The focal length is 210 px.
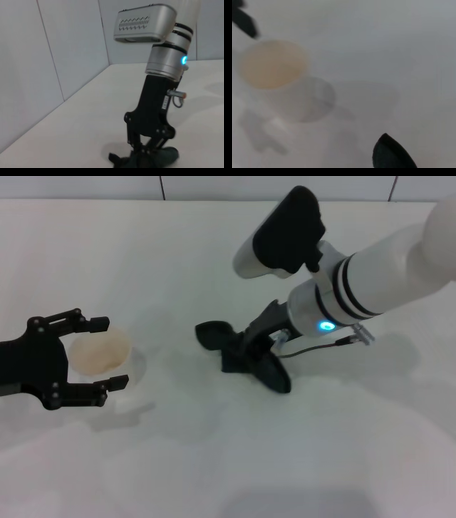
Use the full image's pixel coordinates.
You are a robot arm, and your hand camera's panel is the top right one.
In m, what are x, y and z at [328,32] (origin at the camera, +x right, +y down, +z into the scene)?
(-0.034, -0.096, 0.393)

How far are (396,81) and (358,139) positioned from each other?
0.357 feet

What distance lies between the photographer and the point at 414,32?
387mm

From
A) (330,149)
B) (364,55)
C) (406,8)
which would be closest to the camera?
(330,149)

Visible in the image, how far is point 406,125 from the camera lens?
274 millimetres

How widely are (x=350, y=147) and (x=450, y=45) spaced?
246 mm

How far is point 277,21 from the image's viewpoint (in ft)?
1.37

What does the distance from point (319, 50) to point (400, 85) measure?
150 mm

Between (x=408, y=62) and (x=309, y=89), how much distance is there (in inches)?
6.42

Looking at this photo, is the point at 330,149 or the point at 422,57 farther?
the point at 422,57

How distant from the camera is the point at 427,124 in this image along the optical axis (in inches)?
10.79

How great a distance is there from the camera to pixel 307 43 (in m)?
0.38

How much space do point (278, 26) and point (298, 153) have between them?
254mm

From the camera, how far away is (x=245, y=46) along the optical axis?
1.229 ft

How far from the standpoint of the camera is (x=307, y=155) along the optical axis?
0.25 m

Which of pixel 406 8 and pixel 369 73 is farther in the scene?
pixel 406 8

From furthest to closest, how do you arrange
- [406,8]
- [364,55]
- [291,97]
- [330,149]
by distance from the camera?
[406,8] > [364,55] > [291,97] > [330,149]

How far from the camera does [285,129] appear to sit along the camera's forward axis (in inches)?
10.87

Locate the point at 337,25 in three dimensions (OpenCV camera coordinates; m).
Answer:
(-0.018, -0.114, 0.406)

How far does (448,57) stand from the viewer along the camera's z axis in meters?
0.34

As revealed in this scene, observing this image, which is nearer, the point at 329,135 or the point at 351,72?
the point at 329,135

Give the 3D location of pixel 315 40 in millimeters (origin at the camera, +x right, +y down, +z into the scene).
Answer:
(-56, -80, 381)

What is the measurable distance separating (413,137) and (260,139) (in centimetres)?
19.0
